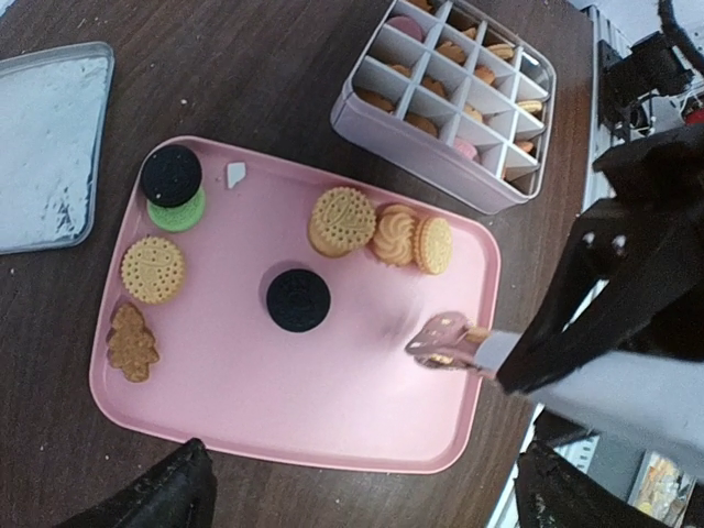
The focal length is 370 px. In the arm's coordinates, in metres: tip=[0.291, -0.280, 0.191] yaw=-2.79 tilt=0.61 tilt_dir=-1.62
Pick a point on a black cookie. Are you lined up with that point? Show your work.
Black cookie: pixel (297, 296)
Spot straight below the gripper: (299, 377)
Error right in the picture ≈ -0.005 m
Error up in the picture ≈ 0.060 m
Picture right, in the arm's axes = (cos(yaw), sin(yaw)) = (cos(-2.79), sin(-2.79)) = (-0.939, -0.344)
Picture up, in the arm's axes = (-sin(yaw), cos(yaw)) = (0.344, -0.939)
Move = error right × picture right + error up × picture up = -0.005 × (-0.939, -0.344) + 0.060 × (0.344, -0.939) = (0.025, -0.055) m
Target = tip + move = (0.291, -0.280) + (0.025, -0.055) = (0.316, -0.335) m
Distance to move = √(0.025² + (-0.055)²) = 0.060 m
Lined up (within 0.02 m)? 0.060 ≥ 0.02, so no
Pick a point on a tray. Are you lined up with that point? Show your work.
Tray: pixel (331, 396)
Spot straight below the gripper: (299, 377)
Error right in the picture ≈ 0.024 m
Error up in the picture ≈ -0.015 m
Picture right, in the arm's axes = (cos(yaw), sin(yaw)) = (cos(-2.79), sin(-2.79)) = (-0.939, -0.344)
Picture up, in the arm's axes = (-sin(yaw), cos(yaw)) = (0.344, -0.939)
Move = error right × picture right + error up × picture up = 0.024 × (-0.939, -0.344) + (-0.015) × (0.344, -0.939) = (-0.028, 0.006) m
Target = tip + move = (0.291, -0.280) + (-0.028, 0.006) = (0.263, -0.274) m
Distance to move = √((-0.028)² + 0.006²) = 0.029 m
Lined up (within 0.02 m)? 0.029 ≥ 0.02, so no
